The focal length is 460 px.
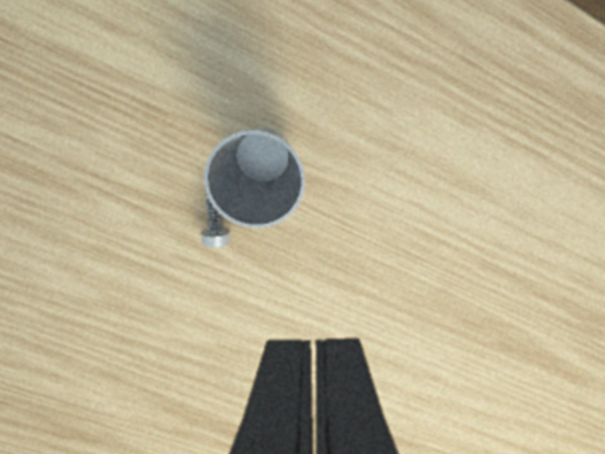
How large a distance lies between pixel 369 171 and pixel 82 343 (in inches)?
14.97

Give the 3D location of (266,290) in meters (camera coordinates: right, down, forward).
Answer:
(-0.040, 0.072, 0.519)

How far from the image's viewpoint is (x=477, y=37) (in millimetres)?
428

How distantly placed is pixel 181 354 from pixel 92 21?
359 millimetres

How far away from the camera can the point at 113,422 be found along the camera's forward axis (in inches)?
22.93

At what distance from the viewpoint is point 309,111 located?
45.0 centimetres

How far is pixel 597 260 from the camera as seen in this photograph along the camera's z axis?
511 millimetres

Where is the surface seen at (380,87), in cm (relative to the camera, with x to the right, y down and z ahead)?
(7.6, -13.4, 44.3)

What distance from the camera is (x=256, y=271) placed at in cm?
51.1

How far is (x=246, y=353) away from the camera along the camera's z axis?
0.549 meters

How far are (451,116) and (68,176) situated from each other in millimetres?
385

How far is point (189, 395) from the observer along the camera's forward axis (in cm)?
56.9

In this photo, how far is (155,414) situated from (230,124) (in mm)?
374

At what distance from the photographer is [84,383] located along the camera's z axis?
22.07 inches
